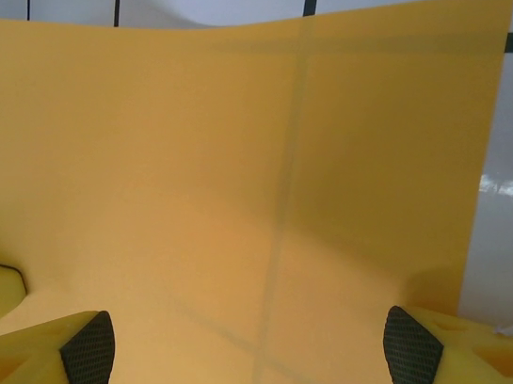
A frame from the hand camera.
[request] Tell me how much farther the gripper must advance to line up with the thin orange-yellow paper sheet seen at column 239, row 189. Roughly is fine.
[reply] Close to 5 centimetres.
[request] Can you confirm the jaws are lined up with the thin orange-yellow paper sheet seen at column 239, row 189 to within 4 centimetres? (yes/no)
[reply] yes
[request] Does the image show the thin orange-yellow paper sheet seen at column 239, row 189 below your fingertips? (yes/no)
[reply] No.
